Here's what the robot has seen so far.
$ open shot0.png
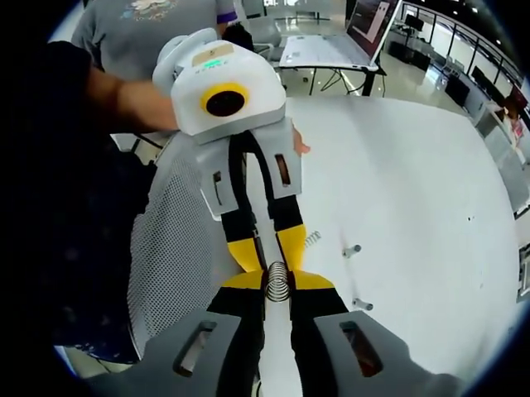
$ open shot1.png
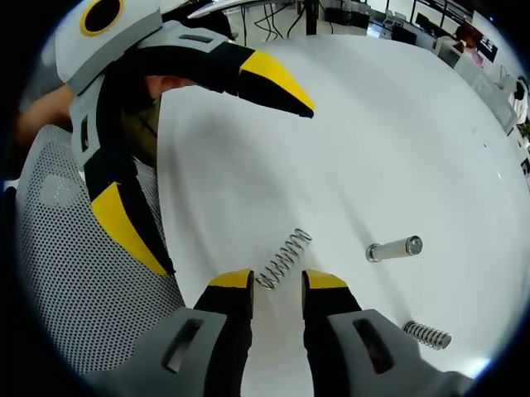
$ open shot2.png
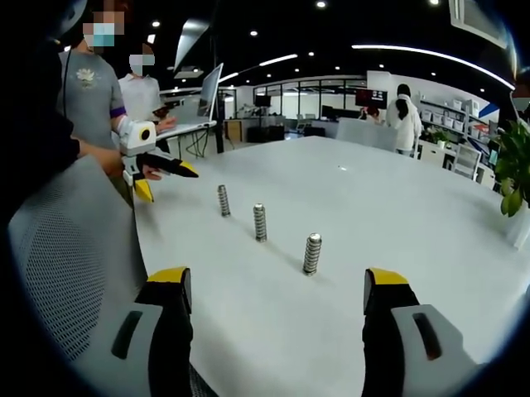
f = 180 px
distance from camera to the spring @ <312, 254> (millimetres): 184
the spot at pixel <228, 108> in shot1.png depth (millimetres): 206
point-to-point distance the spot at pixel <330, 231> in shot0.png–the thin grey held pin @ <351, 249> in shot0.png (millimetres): 69
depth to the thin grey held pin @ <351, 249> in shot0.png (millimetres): 231
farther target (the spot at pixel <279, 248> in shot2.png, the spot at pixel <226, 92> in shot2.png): spot at pixel <226, 92> in shot2.png
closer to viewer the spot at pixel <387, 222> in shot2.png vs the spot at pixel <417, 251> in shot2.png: spot at pixel <417, 251> in shot2.png
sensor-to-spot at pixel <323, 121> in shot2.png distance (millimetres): 5114
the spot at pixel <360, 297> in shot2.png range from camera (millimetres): 154
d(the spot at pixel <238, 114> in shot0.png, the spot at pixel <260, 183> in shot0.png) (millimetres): 254
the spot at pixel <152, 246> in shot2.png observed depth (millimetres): 232
